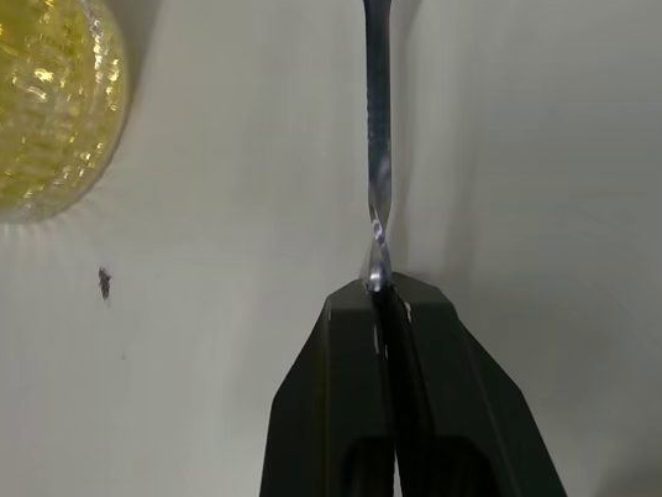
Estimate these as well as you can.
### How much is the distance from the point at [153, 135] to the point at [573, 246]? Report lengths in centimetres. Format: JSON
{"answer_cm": 9.9}

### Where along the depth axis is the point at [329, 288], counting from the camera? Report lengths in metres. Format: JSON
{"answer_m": 0.105}

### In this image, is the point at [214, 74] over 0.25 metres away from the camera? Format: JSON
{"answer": false}

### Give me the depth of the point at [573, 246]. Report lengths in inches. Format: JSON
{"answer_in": 3.7}

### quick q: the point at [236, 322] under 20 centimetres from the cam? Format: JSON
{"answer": true}

